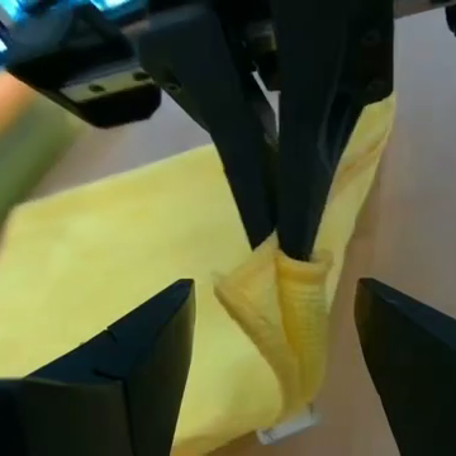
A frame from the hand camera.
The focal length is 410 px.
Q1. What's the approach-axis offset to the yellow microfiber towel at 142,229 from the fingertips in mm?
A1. 148 millimeters

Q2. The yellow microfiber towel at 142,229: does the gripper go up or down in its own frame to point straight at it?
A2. Down

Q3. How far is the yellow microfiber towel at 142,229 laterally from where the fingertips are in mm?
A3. Left by 69 millimeters

